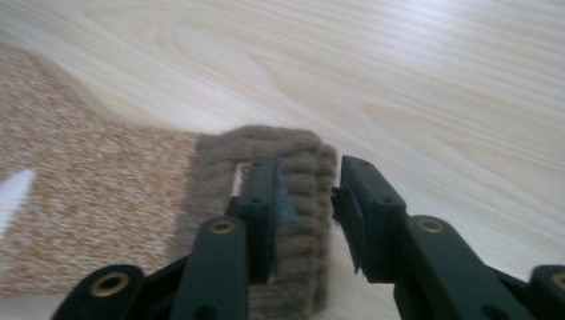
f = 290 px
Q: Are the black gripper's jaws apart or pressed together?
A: Apart, with a gap between them
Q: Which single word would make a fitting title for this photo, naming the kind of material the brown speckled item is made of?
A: Fabric
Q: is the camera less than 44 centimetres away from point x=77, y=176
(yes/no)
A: yes
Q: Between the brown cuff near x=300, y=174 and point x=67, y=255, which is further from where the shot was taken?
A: point x=67, y=255
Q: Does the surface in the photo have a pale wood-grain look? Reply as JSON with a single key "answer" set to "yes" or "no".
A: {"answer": "yes"}
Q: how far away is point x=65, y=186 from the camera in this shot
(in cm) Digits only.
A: 17.6
